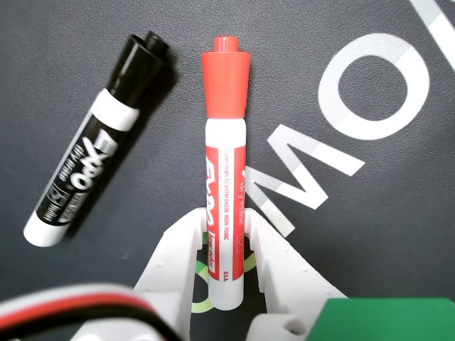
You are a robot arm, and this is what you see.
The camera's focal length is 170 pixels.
width across the red marker:
2 cm.
the red marker tip-to-tip length:
15 cm.
the red marker camera distance:
7 cm.
